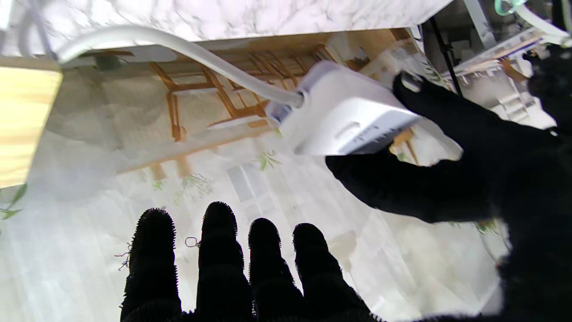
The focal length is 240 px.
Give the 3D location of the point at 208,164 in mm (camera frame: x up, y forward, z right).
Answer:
(-2, 617, -179)

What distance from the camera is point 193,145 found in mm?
621

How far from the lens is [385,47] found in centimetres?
121.2

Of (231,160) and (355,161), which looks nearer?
(355,161)

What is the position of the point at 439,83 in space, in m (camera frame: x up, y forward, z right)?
(0.394, 1.199, 0.791)

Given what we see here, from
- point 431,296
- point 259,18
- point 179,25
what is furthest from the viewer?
point 431,296

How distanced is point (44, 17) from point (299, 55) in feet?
2.69

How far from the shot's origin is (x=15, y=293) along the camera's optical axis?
420 mm

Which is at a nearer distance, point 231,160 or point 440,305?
point 231,160

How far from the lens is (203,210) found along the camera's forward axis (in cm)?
57.4

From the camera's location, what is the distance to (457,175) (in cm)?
17.2

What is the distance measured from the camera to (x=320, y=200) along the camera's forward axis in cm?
70.2

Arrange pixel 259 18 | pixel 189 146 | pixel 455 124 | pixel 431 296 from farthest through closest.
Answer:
pixel 431 296
pixel 189 146
pixel 259 18
pixel 455 124

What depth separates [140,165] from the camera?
560 mm

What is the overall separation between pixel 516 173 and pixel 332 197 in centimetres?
58.8

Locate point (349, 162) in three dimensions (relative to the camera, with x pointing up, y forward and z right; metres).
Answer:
(0.001, 0.189, 0.054)

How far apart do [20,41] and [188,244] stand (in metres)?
0.43

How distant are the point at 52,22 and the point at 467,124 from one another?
1.521 feet

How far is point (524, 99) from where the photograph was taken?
268.3 centimetres

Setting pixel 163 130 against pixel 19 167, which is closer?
pixel 19 167

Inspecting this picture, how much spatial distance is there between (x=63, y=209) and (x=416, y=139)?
3.847 feet

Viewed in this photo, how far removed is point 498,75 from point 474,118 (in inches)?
135.86

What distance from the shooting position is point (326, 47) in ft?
3.54
